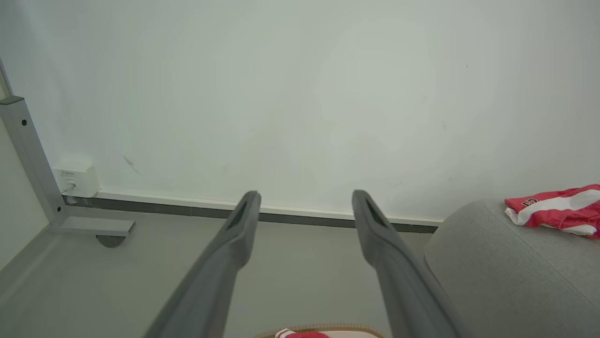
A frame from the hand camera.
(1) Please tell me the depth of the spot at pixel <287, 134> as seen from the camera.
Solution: approximately 644 millimeters
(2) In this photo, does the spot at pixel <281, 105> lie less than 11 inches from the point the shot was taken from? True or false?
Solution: false
